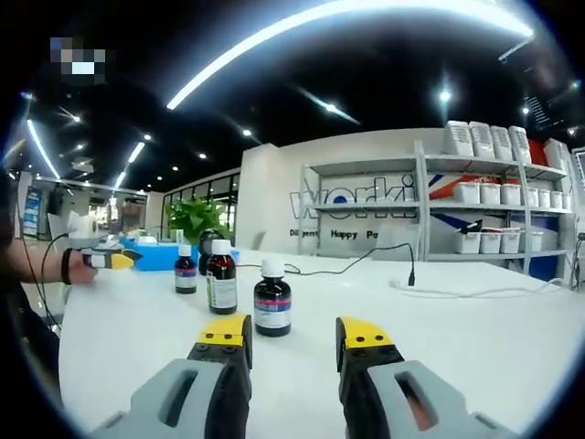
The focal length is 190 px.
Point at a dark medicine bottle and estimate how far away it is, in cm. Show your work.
Position in the image: (272, 301)
Edge pixels: (254, 298), (291, 298)
Size in the image = 291 - 254 = 37 px
Actual size ≈ 4.4 cm
Depth = focal length · actual size / size in the image = 190 · 4.4 / 37 = 22.6 cm
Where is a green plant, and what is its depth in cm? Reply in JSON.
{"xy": [194, 215], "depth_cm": 80.4}
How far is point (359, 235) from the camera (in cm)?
265.3
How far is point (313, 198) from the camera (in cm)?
291.9
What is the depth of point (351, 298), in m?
0.38
